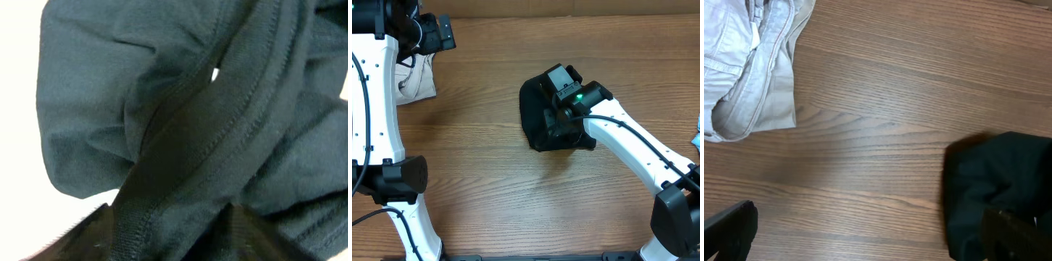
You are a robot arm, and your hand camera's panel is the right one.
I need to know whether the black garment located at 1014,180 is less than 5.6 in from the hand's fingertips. no
